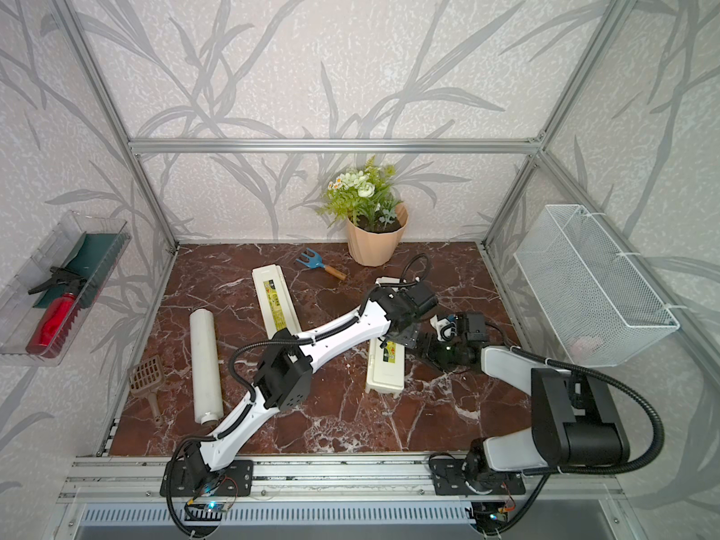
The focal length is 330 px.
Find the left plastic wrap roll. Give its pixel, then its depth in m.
(205, 364), 0.883 m
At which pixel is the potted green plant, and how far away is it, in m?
(376, 227), 1.111 m
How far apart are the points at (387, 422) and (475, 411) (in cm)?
23.2
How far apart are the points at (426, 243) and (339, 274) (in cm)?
36.9
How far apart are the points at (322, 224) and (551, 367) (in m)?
0.85
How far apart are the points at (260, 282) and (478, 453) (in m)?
0.69
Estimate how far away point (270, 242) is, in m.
1.25
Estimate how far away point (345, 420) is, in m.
0.83
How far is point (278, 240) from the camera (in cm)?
127.0
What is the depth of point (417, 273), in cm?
114.1
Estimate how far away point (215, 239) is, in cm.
126.9
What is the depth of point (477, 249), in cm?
121.2
